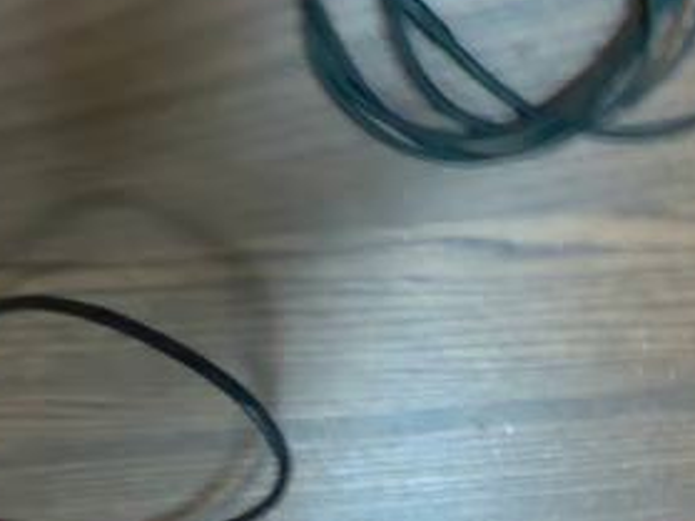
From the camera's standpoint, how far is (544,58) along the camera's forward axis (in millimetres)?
264

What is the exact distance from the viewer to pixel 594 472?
1.052ft

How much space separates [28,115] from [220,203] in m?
0.07

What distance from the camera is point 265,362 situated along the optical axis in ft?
0.97

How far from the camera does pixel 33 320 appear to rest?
287 millimetres

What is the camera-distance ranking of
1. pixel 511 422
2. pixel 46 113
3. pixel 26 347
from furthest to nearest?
pixel 511 422
pixel 26 347
pixel 46 113

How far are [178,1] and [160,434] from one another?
6.14 inches

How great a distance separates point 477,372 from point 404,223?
0.213ft

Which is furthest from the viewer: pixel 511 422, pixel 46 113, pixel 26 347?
pixel 511 422

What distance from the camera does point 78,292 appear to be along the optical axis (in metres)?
0.28

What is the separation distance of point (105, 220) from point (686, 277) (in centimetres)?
20.8

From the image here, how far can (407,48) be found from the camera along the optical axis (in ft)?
0.86

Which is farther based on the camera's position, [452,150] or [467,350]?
[467,350]

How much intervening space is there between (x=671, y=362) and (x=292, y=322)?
143 millimetres

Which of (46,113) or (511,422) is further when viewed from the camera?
(511,422)

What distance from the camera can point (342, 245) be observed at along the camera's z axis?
28.3cm

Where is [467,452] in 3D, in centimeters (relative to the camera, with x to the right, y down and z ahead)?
(4.6, 7.3, 31.4)

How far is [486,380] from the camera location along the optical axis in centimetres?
30.4

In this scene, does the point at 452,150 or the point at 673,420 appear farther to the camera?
the point at 673,420

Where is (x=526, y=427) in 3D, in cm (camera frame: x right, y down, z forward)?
(6.9, 6.3, 31.2)

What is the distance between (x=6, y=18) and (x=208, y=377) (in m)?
0.14

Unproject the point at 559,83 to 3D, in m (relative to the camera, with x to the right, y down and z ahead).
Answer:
(0.071, -0.060, 0.267)

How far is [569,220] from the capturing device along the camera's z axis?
28.4 centimetres
